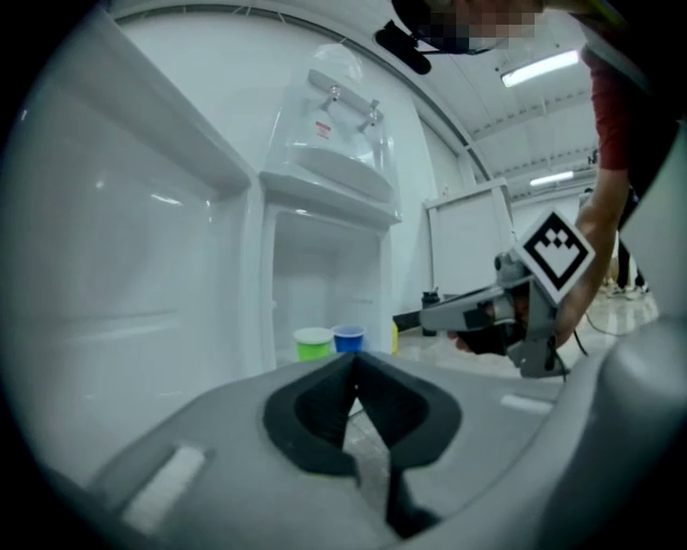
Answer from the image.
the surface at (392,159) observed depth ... 0.373 metres
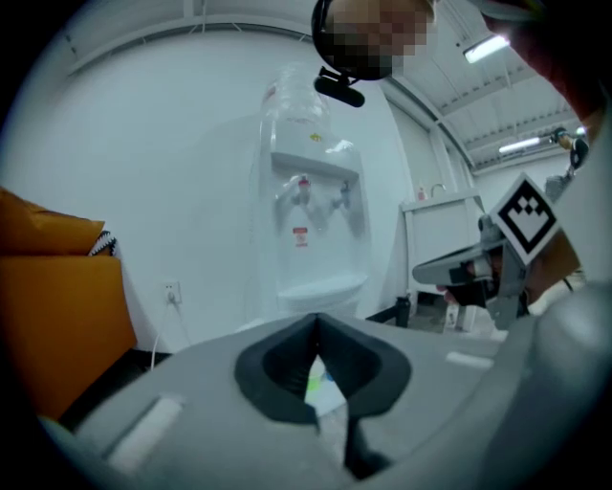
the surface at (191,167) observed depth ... 0.476 metres
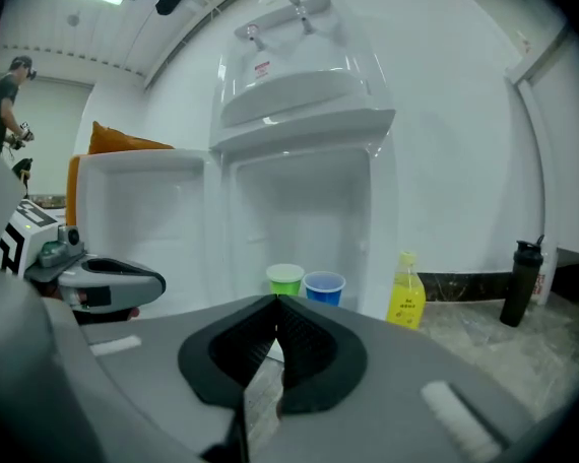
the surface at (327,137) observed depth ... 0.207 metres
